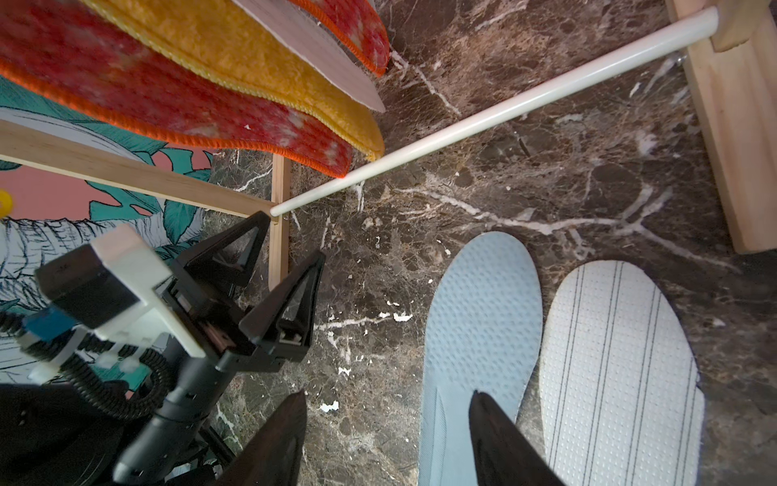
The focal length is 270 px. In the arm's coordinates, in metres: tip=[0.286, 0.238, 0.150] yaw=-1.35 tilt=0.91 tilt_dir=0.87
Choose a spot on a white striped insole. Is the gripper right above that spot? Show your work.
White striped insole: pixel (613, 362)
Spot straight below the gripper: (499, 359)
Offset right in the picture ≈ 0.064 m
Offset up in the picture ≈ 0.004 m
Picture right, in the arm's axes = (cos(yaw), sin(yaw)) = (cos(-1.35), sin(-1.35)) = (0.219, -0.976)
Picture up, in the arm's axes = (-sin(yaw), cos(yaw)) = (0.976, 0.219)
Move = offset right × picture right + offset up × picture up = 0.064 × (0.219, -0.976) + 0.004 × (0.976, 0.219) = (0.018, -0.062) m
Goal = tip + move = (0.286, 0.238) + (0.018, -0.062) = (0.304, 0.176) m
Length of the move = √(0.018² + (-0.062)²) = 0.065 m
Lined up (within 0.02 m)? 0.065 ≥ 0.02, so no
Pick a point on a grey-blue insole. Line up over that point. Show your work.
Grey-blue insole: pixel (479, 312)
Spot straight below the gripper: (499, 359)
Offset right in the picture ≈ -0.014 m
Offset up in the picture ≈ 0.031 m
Picture right, in the arm's axes = (cos(yaw), sin(yaw)) = (cos(-1.35), sin(-1.35)) = (0.219, -0.976)
Picture up, in the arm's axes = (-sin(yaw), cos(yaw)) = (0.976, 0.219)
Move = offset right × picture right + offset up × picture up = -0.014 × (0.219, -0.976) + 0.031 × (0.976, 0.219) = (0.027, 0.020) m
Goal = tip + move = (0.286, 0.238) + (0.027, 0.020) = (0.313, 0.258) m
Length of the move = √(0.027² + 0.020²) = 0.034 m
Lined up already (within 0.02 m)? 0.034 ≥ 0.02, so no
